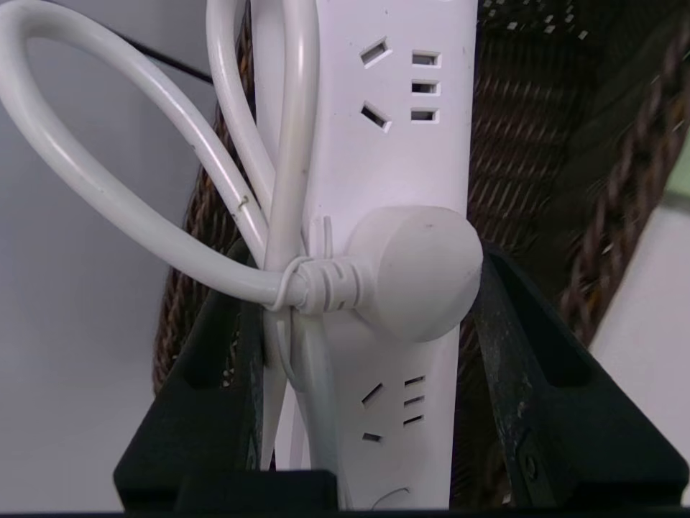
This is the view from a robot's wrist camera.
Q: Depth of the spot at (x=194, y=306) from the viewer in centimetres? Leave out the unit.
A: 26.3
Q: please estimate depth for the spot at (x=94, y=385)
Use centimetres. Leave out the unit.
A: 26.3
Q: Camera-to-spot at (x=688, y=496) range in centimetres? Leave out the unit.
A: 22.9
Q: How far back from the lens is the spot at (x=175, y=304) in centimetres? Leave out the unit.
A: 26.0
